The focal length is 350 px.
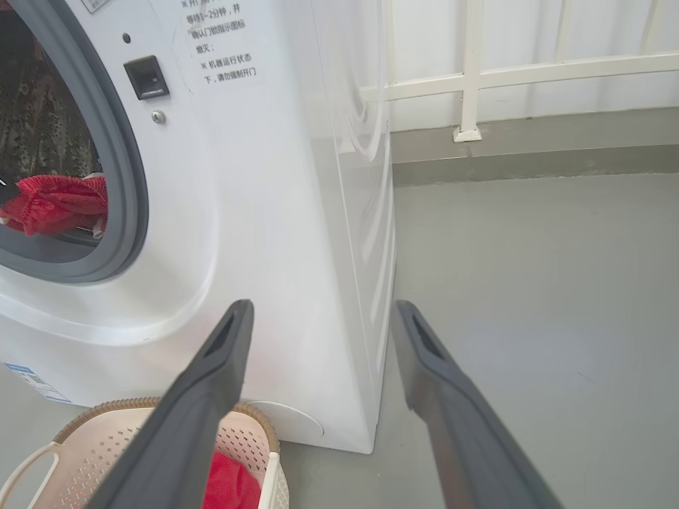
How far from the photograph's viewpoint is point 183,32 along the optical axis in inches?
6.12

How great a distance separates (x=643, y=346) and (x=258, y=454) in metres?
0.546

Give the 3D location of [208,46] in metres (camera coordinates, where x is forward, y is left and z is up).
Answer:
(0.158, 0.062, 0.099)

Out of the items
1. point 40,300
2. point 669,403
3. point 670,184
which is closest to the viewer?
point 40,300

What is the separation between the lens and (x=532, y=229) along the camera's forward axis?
2.517 ft

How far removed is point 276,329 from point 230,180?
13.5 cm

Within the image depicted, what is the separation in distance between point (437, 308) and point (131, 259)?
49.0 centimetres

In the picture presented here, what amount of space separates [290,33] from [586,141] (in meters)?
0.976

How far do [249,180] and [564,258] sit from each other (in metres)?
0.681

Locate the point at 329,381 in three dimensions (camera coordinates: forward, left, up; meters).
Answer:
(0.316, 0.010, -0.118)

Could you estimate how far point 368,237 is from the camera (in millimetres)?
357

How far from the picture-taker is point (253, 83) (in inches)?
6.49

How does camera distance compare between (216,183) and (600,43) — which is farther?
(600,43)

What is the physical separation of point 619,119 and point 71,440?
4.412ft

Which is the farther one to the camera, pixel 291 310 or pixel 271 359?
pixel 271 359

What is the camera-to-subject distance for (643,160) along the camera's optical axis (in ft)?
2.846

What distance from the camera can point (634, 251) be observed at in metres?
0.668

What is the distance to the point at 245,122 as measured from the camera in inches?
7.00

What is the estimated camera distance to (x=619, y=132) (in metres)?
0.899

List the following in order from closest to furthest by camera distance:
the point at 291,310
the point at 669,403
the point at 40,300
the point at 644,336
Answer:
the point at 291,310 → the point at 40,300 → the point at 669,403 → the point at 644,336

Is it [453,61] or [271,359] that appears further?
[453,61]

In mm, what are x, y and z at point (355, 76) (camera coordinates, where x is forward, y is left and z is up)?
(286, -13, 147)

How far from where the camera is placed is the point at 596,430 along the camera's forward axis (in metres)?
0.425
